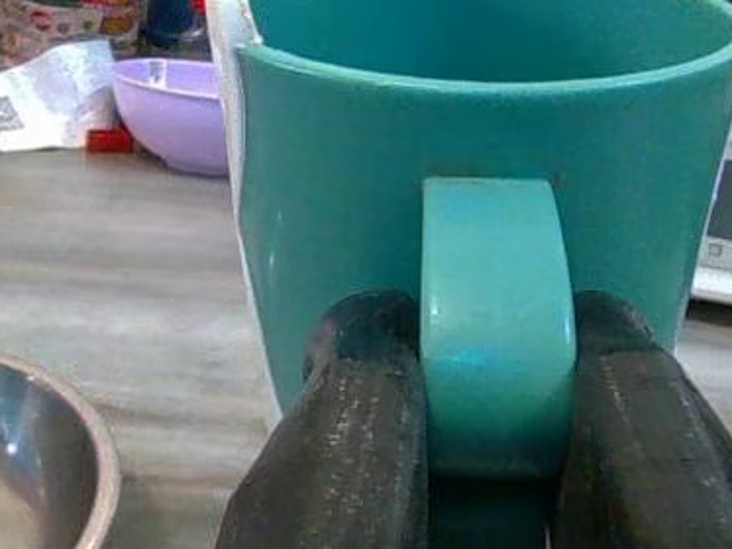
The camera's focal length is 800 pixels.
Input: For my depth test, please say which of the point at (8,126) and the point at (526,226) is the farther object.
Output: That would be the point at (8,126).
Input: Please tell me the depth of the point at (52,202) as seen from the camera.
Output: Its depth is about 48.8 cm.
Input: Depth check: which is nearer the camera, the point at (377,220) or the point at (695,428)?
Output: Should be the point at (695,428).
Input: i need the depth for the point at (401,322)
Output: Roughly 8.4 cm.
Input: The point at (513,204): more than 6 cm from the lens or not? Yes or no?
Output: Yes.
Input: Please estimate how far the point at (8,126) lies from the point at (526,226).
Output: The distance is about 57.9 cm.
